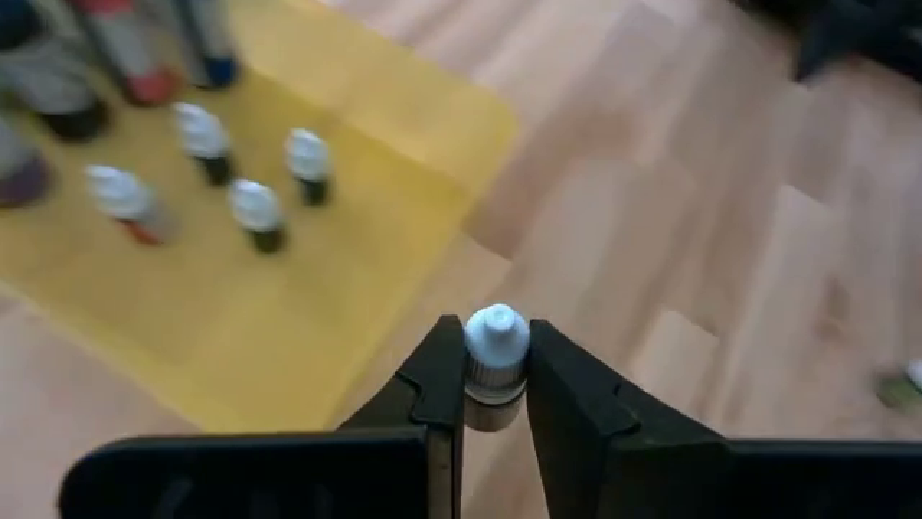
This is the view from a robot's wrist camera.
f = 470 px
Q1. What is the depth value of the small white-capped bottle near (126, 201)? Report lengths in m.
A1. 0.204 m.

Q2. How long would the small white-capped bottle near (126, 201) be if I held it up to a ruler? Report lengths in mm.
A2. 48 mm.

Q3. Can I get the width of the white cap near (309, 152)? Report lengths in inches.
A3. 0.8 in.

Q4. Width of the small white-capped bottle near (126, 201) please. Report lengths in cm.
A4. 1.9 cm.

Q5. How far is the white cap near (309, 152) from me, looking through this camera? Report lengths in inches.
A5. 8.9 in.

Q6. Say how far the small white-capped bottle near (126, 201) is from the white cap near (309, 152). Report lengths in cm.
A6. 8.2 cm.

